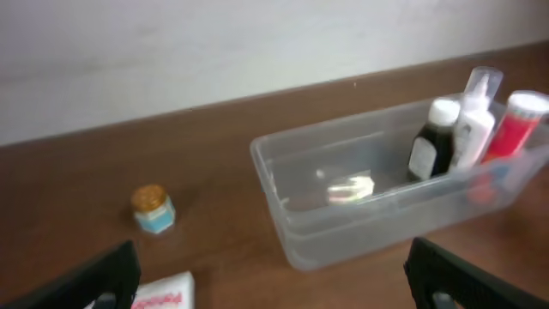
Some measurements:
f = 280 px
The gripper's remaining advance to be level with the container seen at (311,154) is 25.3cm.
The gripper's remaining advance to be level with the jar seen at (151,202) is 19.9cm.
The gripper's remaining advance to be level with the white cap seen at (444,107) is 24.5cm.
To grasp the container seen at (311,154), the jaws have to slide right.
